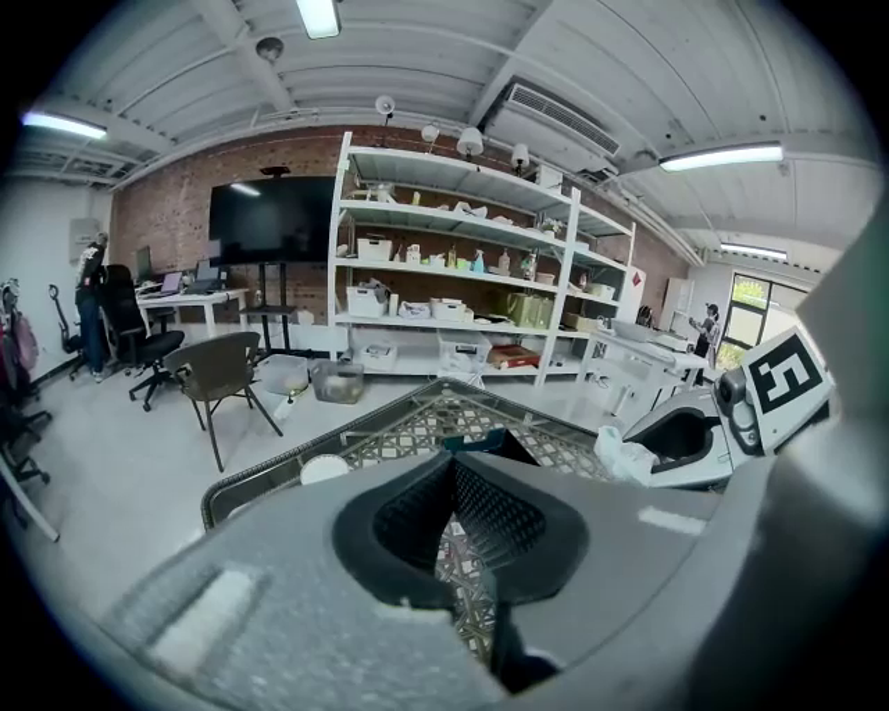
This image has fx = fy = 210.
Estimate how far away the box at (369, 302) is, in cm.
152.5
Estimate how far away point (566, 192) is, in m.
2.029
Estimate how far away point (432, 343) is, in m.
2.299
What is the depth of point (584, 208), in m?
1.539
